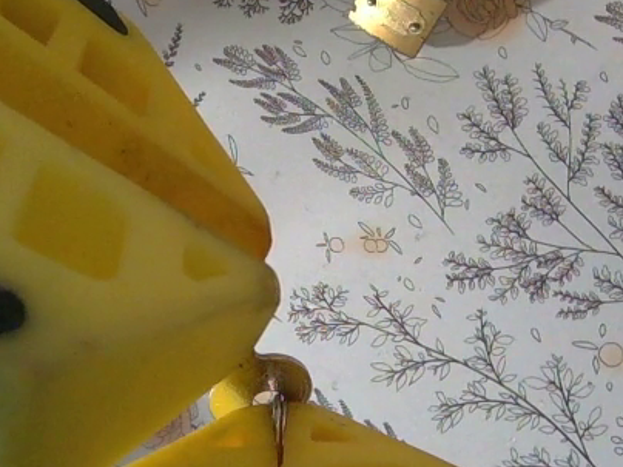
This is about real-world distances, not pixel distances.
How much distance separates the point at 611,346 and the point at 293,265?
0.396ft

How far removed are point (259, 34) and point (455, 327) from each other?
0.439 feet

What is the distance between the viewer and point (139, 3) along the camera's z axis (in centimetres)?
22.8

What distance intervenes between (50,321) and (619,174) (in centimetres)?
22.9

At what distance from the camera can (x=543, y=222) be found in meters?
0.229

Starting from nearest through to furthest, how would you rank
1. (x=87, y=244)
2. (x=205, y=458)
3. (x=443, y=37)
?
(x=87, y=244)
(x=205, y=458)
(x=443, y=37)

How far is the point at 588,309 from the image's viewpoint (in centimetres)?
23.0

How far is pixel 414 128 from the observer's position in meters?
0.228

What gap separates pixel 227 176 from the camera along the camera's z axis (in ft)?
0.253

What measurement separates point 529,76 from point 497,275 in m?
0.075

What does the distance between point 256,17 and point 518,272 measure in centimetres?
13.8

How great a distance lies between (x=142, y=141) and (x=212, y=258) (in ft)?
0.053

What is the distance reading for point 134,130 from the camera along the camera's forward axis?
0.067 metres

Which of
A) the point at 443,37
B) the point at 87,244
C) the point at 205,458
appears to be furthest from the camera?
the point at 443,37

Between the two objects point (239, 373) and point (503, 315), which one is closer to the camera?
point (239, 373)

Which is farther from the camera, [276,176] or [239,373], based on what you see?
[276,176]

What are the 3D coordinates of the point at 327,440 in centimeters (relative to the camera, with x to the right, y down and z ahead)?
(0.2, 2.7, 8.1)

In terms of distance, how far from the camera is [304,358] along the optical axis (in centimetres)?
23.3

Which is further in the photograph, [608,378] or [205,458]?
[608,378]

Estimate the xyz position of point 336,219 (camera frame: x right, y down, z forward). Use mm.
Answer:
(9, -5, 230)

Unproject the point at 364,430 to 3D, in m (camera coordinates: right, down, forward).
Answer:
(0.007, 0.027, 0.083)

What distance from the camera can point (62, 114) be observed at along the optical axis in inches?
2.49

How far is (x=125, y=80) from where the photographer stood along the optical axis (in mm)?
75
